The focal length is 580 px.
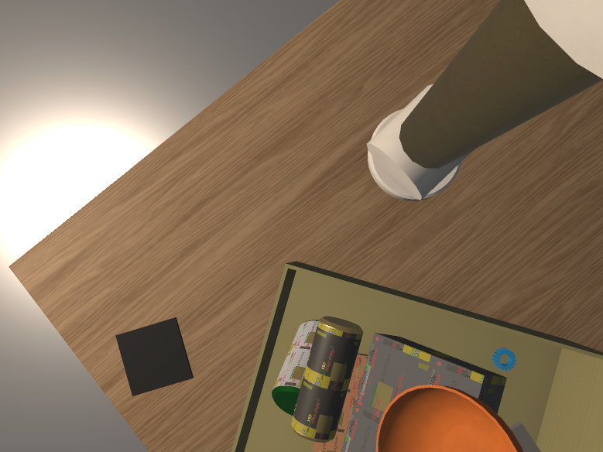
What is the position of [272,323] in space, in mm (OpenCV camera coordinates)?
(-32, 104, 622)

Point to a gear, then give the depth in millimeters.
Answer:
[509,361], 812 millimeters

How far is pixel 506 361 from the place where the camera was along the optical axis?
0.820 m

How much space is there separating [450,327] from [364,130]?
31.0 centimetres

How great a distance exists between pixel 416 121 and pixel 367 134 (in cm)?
26.6

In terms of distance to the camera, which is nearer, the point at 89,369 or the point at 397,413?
the point at 397,413

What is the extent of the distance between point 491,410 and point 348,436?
10.03 inches

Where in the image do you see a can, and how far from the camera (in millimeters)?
[327, 379], 643 millimeters

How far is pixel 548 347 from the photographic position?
0.819 m

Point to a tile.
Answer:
(154, 356)

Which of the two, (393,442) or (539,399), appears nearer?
(393,442)

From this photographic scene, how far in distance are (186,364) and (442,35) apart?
60.7 centimetres

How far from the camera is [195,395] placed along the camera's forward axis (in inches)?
33.10

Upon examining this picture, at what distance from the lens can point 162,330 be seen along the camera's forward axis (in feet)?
2.755

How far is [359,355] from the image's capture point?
81.4 cm

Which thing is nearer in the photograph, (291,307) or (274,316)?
(274,316)

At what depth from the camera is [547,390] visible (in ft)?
2.677

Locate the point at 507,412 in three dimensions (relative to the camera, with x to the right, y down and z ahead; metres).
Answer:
(0.291, 0.264, 0.817)

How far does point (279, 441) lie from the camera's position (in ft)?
2.720

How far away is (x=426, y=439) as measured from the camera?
26.79 inches
